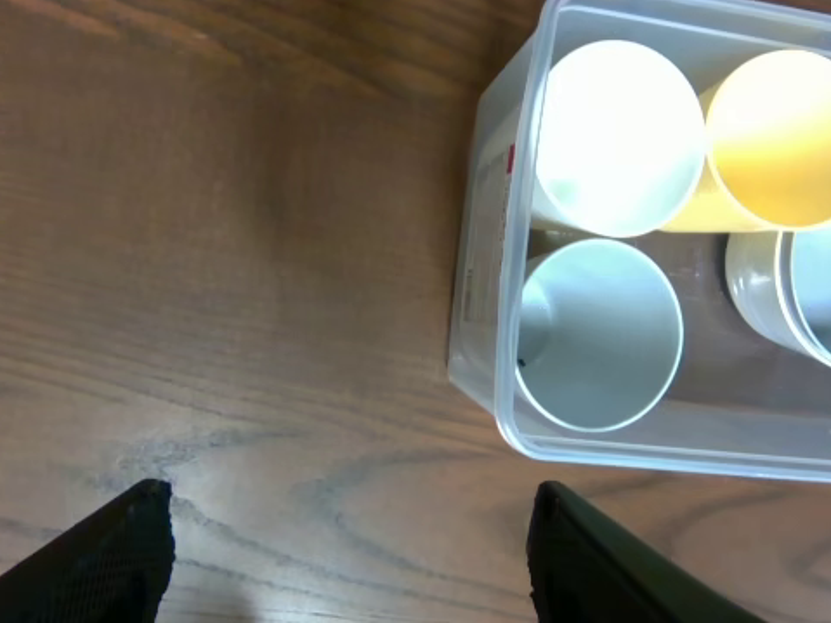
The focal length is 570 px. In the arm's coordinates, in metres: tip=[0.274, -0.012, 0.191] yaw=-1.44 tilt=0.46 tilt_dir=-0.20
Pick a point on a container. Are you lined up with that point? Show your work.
Container: at (760, 415)
Where the gripper would land: (278, 368)
Gap right in the image ≈ 0.288 m
Gap up in the image ≈ -0.030 m
Image right, in the arm's axes = (cos(yaw), sin(yaw)) = (cos(-1.44), sin(-1.44)) = (0.130, -0.991)
Image up, in the arm's axes = (-sin(yaw), cos(yaw)) = (0.991, 0.130)
Move = gap right * image right + gap up * image up = 0.288 * (0.130, -0.991) + (-0.030) * (0.991, 0.130) = (0.008, -0.289) m
Target = tip + move = (0.274, -0.012) + (0.008, -0.289) = (0.282, -0.301) m
Length of the move = sqrt(0.008^2 + (-0.289)^2) = 0.289 m
Lined up (within 0.02 m)? 0.289 >= 0.02, so no
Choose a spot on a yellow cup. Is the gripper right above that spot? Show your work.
Yellow cup: at (791, 162)
Where the gripper would land: (278, 368)
Gap right in the image ≈ 0.227 m
Gap up in the image ≈ 0.101 m
Image right, in the arm's axes = (cos(yaw), sin(yaw)) = (cos(-1.44), sin(-1.44)) = (0.130, -0.991)
Image up, in the arm's axes = (-sin(yaw), cos(yaw)) = (0.991, 0.130)
Move = gap right * image right + gap up * image up = 0.227 * (0.130, -0.991) + 0.101 * (0.991, 0.130) = (0.130, -0.212) m
Target = tip + move = (0.274, -0.012) + (0.130, -0.212) = (0.404, -0.224) m
Length of the move = sqrt(0.130^2 + (-0.212)^2) = 0.249 m
Lined up (within 0.02 m)? 0.249 >= 0.02, so no
